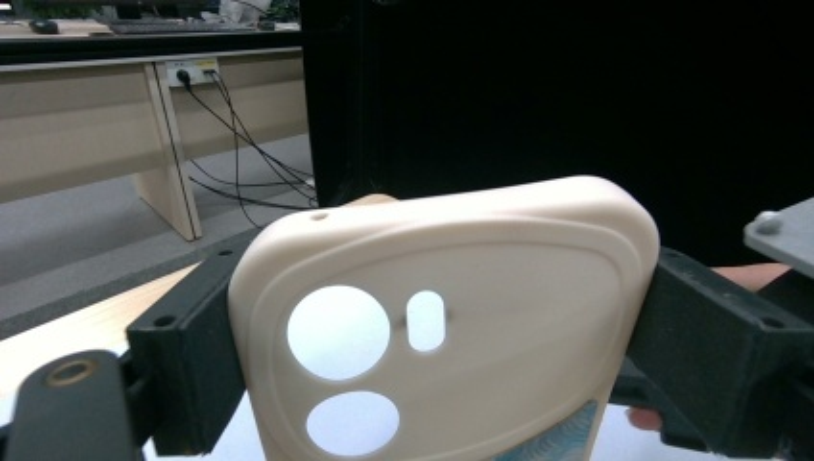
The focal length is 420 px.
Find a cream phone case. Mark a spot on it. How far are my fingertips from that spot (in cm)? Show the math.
Where the fingertips would meet: at (441, 258), depth ≈ 11.4 cm
Cream phone case: at (425, 373), depth ≈ 8.4 cm
Ahead = object depth − fingertip depth = 8.4 − 11.4 = -3.0 cm
Right of the fingertips ≈ -0.6 cm
Down from the fingertips ≈ 2.1 cm
Total distance = √(ahead² + right² + down²) = √((-3.0)² + (-0.6)² + 2.1²) = 3.7 cm
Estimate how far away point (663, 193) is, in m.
0.848
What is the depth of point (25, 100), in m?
1.163
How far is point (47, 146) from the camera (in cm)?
123.9
